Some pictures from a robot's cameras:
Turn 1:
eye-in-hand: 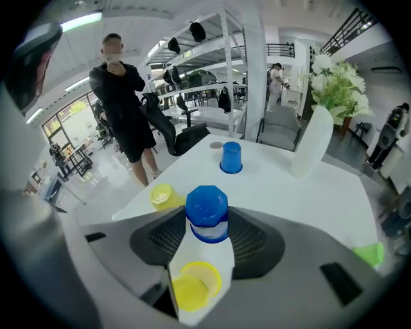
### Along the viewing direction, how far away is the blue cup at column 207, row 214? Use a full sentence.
The blue cup at column 207, row 214 is at a depth of 9.9 centimetres.

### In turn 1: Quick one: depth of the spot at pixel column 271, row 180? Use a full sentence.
The camera sees the spot at pixel column 271, row 180 at a depth of 24.2 centimetres.

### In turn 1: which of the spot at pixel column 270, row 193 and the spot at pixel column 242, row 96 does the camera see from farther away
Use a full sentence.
Depth comparison of the spot at pixel column 270, row 193 and the spot at pixel column 242, row 96: the farther is the spot at pixel column 242, row 96.

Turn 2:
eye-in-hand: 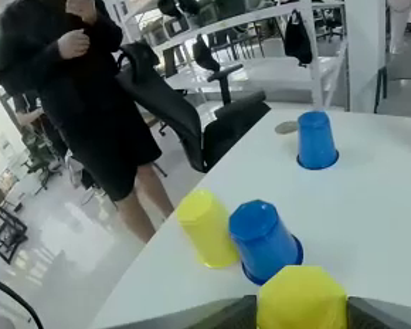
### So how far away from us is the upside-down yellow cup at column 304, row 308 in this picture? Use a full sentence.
The depth at the upside-down yellow cup at column 304, row 308 is 8.4 centimetres.

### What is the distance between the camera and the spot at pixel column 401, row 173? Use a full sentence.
Relative to the camera, the spot at pixel column 401, row 173 sits at a depth of 21.7 centimetres.

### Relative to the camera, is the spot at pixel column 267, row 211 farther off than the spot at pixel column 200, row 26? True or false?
False

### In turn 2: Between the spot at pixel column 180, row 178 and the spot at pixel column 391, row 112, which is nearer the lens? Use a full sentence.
Between the spot at pixel column 391, row 112 and the spot at pixel column 180, row 178, the lens is nearest to the spot at pixel column 391, row 112.

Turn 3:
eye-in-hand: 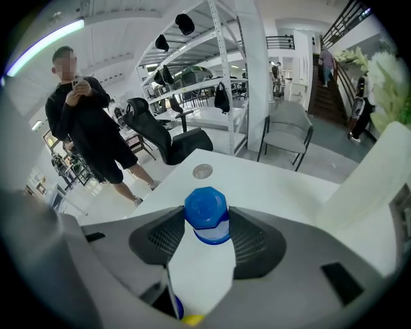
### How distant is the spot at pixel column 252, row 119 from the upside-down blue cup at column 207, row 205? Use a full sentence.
The spot at pixel column 252, row 119 lies at a distance from the upside-down blue cup at column 207, row 205 of about 136.5 centimetres.

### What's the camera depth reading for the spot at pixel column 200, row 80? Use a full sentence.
The spot at pixel column 200, row 80 lies at roughly 97.0 centimetres from the camera.

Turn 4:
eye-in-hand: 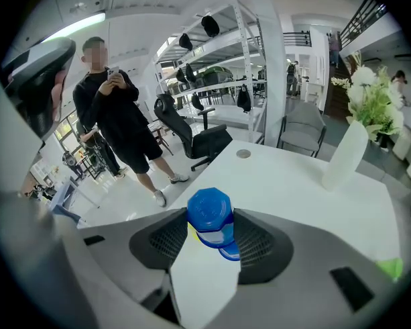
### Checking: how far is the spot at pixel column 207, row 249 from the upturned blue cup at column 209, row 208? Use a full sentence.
The distance of the spot at pixel column 207, row 249 from the upturned blue cup at column 209, row 208 is about 15.5 centimetres.

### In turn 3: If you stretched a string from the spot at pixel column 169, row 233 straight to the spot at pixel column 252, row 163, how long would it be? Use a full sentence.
The spot at pixel column 252, row 163 lies at a distance from the spot at pixel column 169, row 233 of about 24.9 centimetres.

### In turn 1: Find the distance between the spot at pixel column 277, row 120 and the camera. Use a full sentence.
The image puts the spot at pixel column 277, row 120 at a depth of 108.3 centimetres.

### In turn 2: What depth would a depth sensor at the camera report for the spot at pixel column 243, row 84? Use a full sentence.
The camera is separated from the spot at pixel column 243, row 84 by 148.4 centimetres.

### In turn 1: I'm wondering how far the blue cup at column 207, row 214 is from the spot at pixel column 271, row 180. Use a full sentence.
The spot at pixel column 271, row 180 and the blue cup at column 207, row 214 are 23.0 centimetres apart.

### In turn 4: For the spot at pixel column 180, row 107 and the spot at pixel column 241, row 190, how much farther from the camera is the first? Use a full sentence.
The extra depth of the spot at pixel column 180, row 107 over the spot at pixel column 241, row 190 is 217.5 centimetres.

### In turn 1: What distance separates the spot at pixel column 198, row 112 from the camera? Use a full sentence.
The depth at the spot at pixel column 198, row 112 is 154.5 centimetres.

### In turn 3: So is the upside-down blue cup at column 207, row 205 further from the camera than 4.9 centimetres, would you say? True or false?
True

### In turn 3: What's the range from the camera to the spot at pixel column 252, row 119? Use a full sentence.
Measured from the camera, the spot at pixel column 252, row 119 is 117.3 centimetres away.

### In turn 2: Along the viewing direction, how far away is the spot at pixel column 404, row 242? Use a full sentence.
The camera is separated from the spot at pixel column 404, row 242 by 14.9 centimetres.

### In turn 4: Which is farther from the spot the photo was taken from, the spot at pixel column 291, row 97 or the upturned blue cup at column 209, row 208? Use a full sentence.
Comparing the spot at pixel column 291, row 97 with the upturned blue cup at column 209, row 208, the object at greater depth is the spot at pixel column 291, row 97.

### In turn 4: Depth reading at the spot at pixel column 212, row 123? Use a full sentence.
Measured from the camera, the spot at pixel column 212, row 123 is 253.2 centimetres away.

